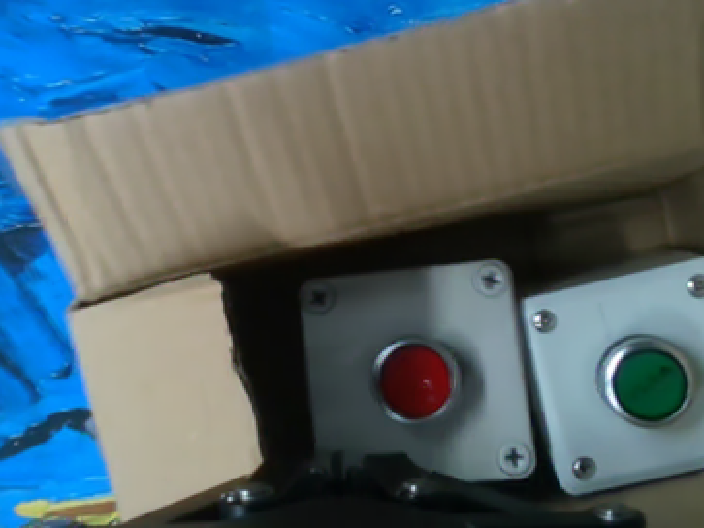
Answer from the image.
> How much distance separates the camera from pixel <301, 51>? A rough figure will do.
I'd say 40 centimeters.
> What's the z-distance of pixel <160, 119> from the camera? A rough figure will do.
Pixel <160, 119> sits about 22 centimeters away.
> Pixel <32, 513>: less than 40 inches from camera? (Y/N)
Y
